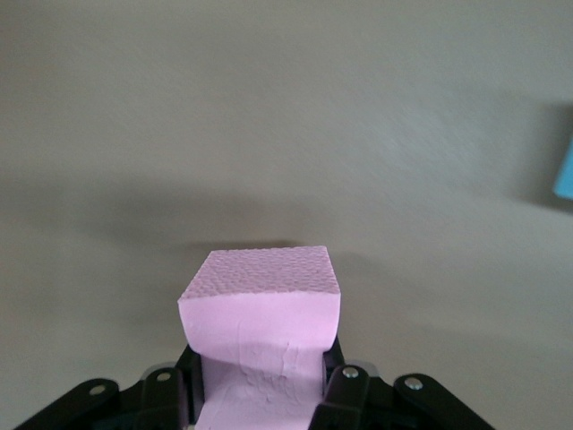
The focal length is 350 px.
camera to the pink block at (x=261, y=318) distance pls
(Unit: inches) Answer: 4.9 in
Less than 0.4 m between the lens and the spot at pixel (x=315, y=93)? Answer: yep
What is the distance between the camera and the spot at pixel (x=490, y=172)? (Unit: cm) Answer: 21.0 cm
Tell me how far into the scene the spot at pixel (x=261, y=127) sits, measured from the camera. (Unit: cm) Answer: 21.0 cm
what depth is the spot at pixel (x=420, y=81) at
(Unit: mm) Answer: 205 mm
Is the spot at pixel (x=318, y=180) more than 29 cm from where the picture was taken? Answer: nope
